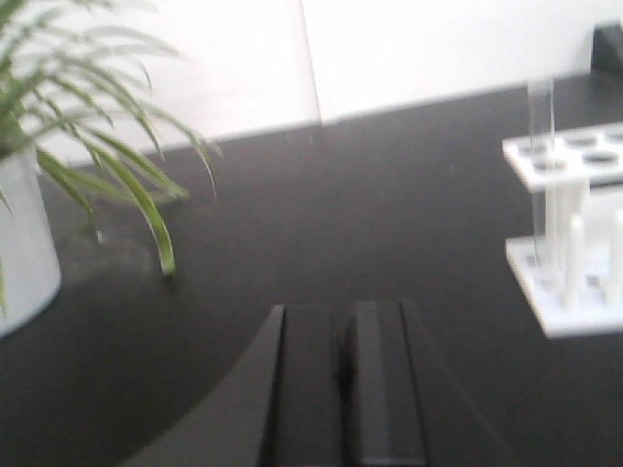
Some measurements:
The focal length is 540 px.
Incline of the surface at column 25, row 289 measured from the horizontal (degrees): 84°
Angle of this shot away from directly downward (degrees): 62°
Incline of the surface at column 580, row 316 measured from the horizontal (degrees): 8°
